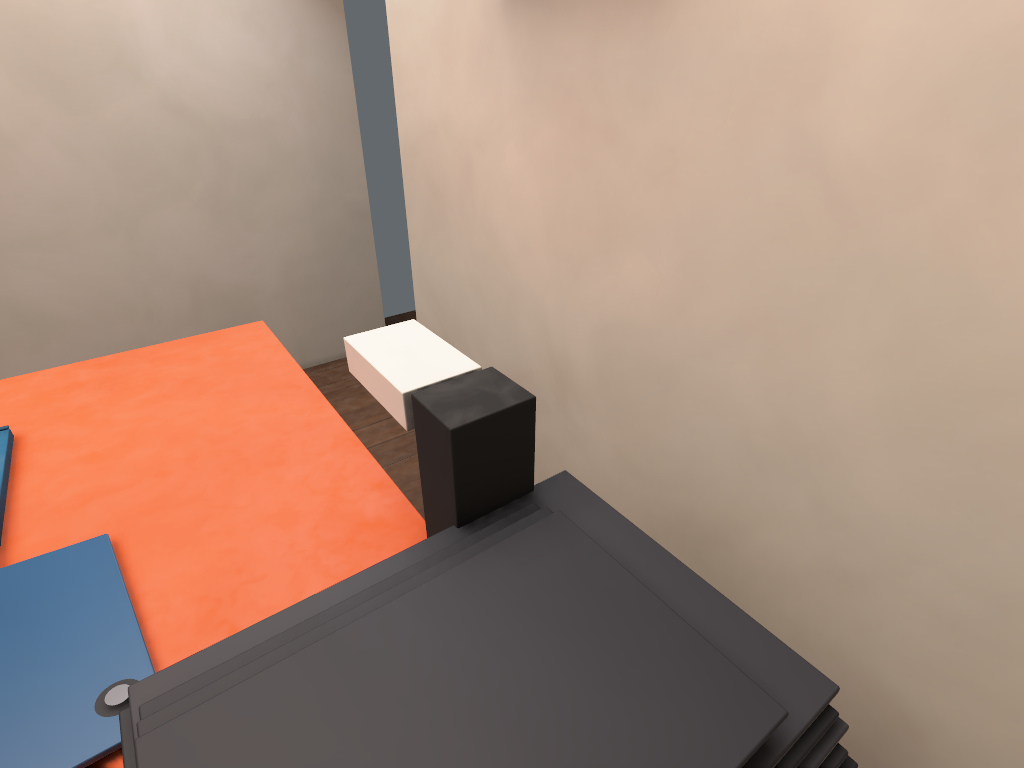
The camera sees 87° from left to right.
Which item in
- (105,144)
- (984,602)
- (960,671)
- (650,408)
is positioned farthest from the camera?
(105,144)

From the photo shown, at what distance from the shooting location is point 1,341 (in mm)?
1888

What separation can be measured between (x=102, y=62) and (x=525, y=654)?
2271 millimetres

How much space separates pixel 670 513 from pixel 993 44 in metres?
0.862

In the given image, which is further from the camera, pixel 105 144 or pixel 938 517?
pixel 105 144

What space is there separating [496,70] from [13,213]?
1.719 m

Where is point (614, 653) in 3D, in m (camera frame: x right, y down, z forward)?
(0.076, 0.199, 0.400)

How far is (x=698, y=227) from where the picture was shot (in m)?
0.872

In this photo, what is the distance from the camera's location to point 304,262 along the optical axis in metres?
2.388

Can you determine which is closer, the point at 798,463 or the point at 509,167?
the point at 798,463

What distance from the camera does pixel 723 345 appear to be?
901 mm

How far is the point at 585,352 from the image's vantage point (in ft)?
3.938

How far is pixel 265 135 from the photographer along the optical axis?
2103 millimetres

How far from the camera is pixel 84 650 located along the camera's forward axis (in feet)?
1.722

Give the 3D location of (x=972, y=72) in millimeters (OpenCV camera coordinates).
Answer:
(474, -320, 556)

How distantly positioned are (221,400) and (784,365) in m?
0.936

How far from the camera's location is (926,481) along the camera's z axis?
27.87 inches

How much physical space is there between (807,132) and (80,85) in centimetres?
215.5

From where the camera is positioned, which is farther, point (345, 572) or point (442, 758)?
point (345, 572)

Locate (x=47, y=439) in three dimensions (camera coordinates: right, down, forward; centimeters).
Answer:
(-73.1, 8.7, 85.1)

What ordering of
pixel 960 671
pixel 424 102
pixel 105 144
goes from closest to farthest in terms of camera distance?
pixel 960 671, pixel 424 102, pixel 105 144

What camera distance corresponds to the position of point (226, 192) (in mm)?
2104

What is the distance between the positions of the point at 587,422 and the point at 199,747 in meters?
1.010
